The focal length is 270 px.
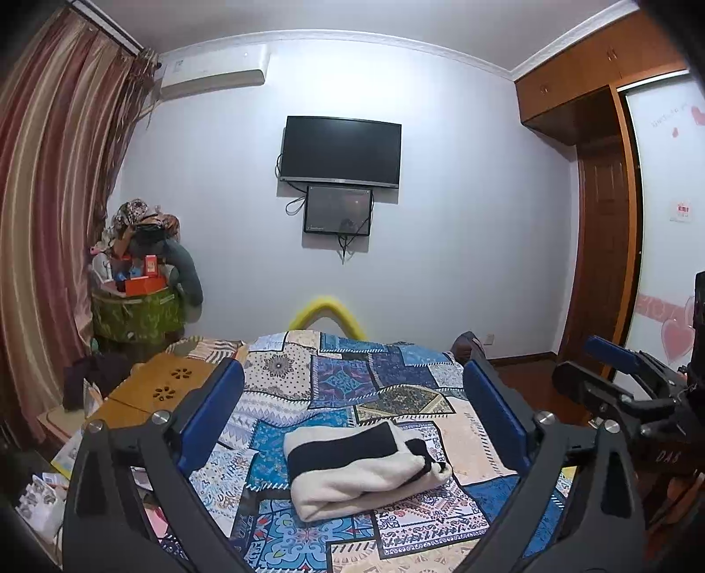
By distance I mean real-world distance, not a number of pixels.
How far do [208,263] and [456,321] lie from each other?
1.789m

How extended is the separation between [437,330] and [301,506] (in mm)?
1742

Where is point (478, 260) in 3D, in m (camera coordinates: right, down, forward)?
(0.904, -0.178, 1.813)

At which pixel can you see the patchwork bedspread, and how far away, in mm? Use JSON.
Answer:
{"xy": [344, 388], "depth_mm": 773}

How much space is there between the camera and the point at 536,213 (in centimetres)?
180.1

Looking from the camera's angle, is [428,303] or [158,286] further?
[428,303]

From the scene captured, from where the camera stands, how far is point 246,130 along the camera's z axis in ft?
4.863

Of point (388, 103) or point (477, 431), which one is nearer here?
point (477, 431)

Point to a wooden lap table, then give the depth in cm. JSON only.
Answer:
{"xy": [154, 392], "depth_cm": 60.8}

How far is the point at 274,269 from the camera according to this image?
1671 mm

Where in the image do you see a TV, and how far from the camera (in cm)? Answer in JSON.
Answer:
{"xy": [342, 152], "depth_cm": 151.4}

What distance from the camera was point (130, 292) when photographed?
113.4 cm

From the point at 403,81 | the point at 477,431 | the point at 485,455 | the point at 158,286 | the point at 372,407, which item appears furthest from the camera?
the point at 403,81

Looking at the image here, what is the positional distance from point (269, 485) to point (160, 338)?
1300 millimetres

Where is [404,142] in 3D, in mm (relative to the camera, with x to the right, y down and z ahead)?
(340, -948, 1602)

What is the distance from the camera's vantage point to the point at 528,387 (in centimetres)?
162.1

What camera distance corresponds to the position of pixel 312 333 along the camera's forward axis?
1058 mm

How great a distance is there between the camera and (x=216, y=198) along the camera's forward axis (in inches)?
60.87

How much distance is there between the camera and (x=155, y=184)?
4.803ft

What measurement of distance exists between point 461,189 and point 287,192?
1.177 metres

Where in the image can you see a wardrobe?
(667,220)
